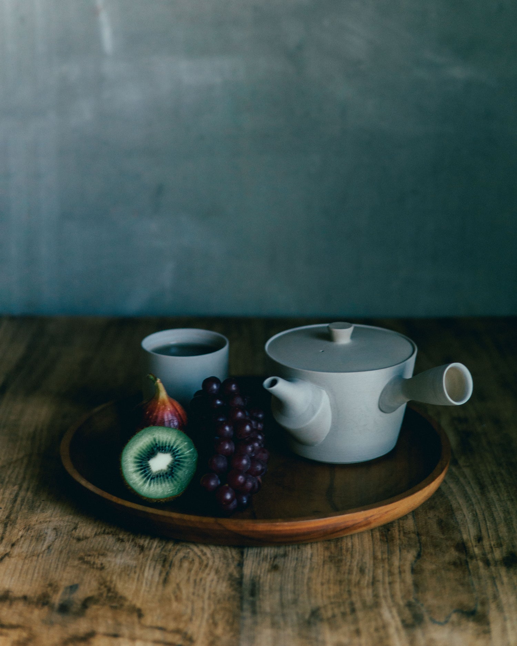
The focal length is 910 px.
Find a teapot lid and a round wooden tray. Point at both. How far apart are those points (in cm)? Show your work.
Teapot lid: pixel (339, 348), depth ≈ 67.9 cm
Round wooden tray: pixel (280, 496), depth ≈ 63.7 cm
Gap across the image ≈ 11.2 cm
Depth gap = 67.9 − 63.7 = 4.2 cm
Total distance = √(gap across the image² + depth gap²) = √(11.2² + 4.2²) = 12.0 cm
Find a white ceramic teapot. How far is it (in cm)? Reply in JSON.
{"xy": [351, 389], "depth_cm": 64.2}
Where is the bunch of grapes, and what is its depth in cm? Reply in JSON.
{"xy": [230, 442], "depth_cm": 62.7}
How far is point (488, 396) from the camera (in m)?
0.893
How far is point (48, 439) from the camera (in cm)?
77.3
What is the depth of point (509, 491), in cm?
68.7
